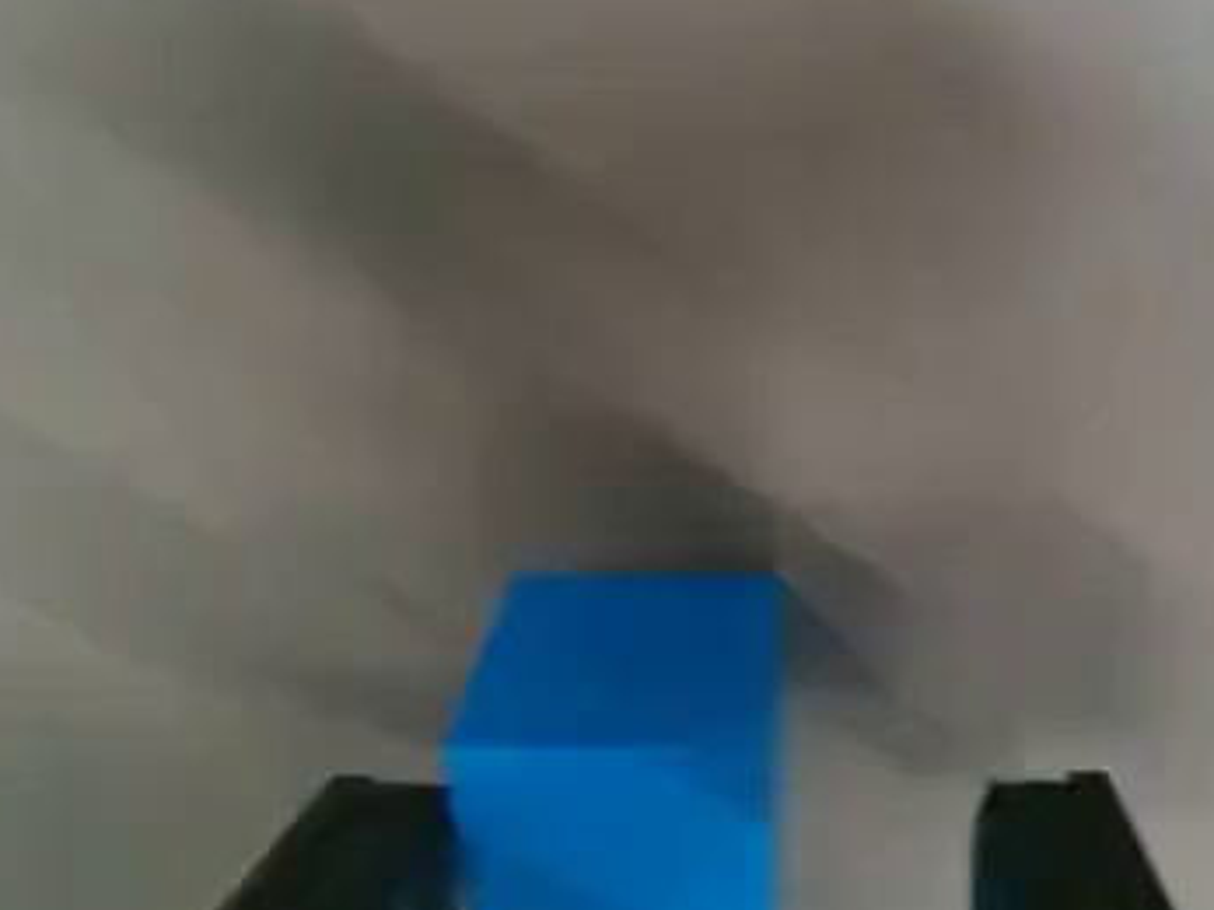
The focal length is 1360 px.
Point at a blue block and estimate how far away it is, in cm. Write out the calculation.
Location: (610, 750)
Edges: (445, 773), (774, 779)
Apparent size = √((774 − 445)² + (779 − 773)²) = 329 px
Physical size ≈ 3.3 cm
Depth = focal length × physical size ÷ apparent size = 1360 × 3.3 ÷ 329 = 13.6 cm
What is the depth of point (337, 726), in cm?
18.6
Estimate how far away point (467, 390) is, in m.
0.164
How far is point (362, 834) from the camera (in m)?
0.126
